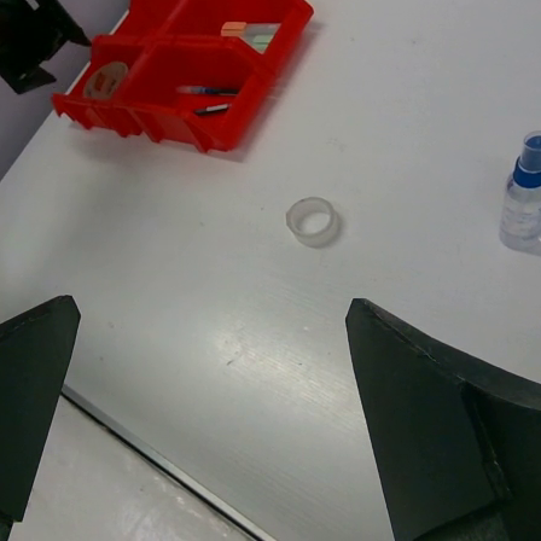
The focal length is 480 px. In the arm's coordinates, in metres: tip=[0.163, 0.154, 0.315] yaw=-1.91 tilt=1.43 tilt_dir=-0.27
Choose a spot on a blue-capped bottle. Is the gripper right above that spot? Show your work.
Blue-capped bottle: pixel (528, 197)
Spot straight below the gripper: (379, 445)
Offset right in the image: about 0.145 m
Offset up in the image: about 0.153 m
Image right, in the arm's axes = (cos(yaw), sin(yaw)) = (cos(-1.91), sin(-1.91)) = (-0.333, -0.943)
Image up, in the arm's axes = (-sin(yaw), cos(yaw)) = (0.943, -0.333)
Move = offset right * image right + offset up * image up = 0.145 * (-0.333, -0.943) + 0.153 * (0.943, -0.333) = (0.096, -0.188) m
New position = tip + move = (0.163, 0.154) + (0.096, -0.188) = (0.259, -0.034) m
Distance to move = sqrt(0.096^2 + (-0.188)^2) = 0.211 m
Lined up (within 0.02 m)? 0.211 >= 0.02, so no
